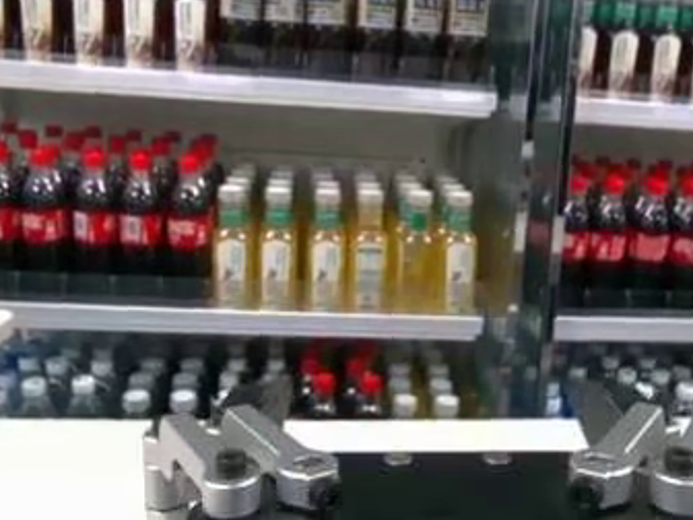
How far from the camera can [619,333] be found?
110.0 centimetres

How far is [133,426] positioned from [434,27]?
2.464 ft

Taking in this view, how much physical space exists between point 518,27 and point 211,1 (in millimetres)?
459

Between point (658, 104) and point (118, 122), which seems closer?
point (658, 104)

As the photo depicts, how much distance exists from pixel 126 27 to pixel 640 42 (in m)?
0.808

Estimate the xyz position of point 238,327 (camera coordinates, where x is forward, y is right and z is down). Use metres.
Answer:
(1.062, -0.164, 0.101)

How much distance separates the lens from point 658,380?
120.3 cm

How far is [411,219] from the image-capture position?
1.086 metres

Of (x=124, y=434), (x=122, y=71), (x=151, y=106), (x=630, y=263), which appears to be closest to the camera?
(x=124, y=434)

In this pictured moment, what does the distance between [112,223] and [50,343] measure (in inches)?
13.09

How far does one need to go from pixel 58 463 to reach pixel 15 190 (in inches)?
25.49

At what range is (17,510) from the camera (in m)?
0.451

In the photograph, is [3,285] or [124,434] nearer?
[124,434]

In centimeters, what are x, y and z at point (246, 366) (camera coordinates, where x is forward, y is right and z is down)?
(123.8, -17.6, 18.7)

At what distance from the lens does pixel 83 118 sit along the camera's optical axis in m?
1.324

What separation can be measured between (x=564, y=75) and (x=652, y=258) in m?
0.386

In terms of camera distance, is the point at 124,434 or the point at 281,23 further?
the point at 281,23

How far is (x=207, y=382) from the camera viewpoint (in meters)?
1.204

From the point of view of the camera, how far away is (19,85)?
997mm

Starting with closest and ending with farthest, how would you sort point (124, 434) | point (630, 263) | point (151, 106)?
point (124, 434) < point (630, 263) < point (151, 106)

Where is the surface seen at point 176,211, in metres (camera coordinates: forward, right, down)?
(1.049, -0.256, -0.075)

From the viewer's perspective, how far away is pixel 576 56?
0.908 meters

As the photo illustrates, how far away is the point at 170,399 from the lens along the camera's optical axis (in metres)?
1.166
